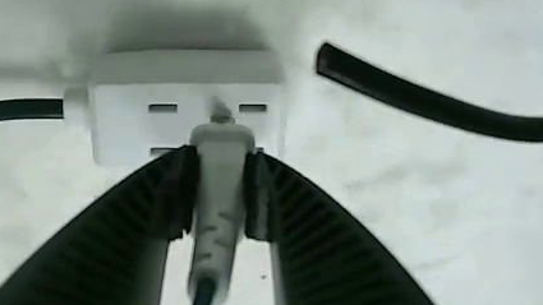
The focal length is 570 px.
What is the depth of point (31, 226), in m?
0.17
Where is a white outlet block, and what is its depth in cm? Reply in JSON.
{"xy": [143, 102], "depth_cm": 13.6}
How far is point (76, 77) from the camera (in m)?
0.15
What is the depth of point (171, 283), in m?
0.18
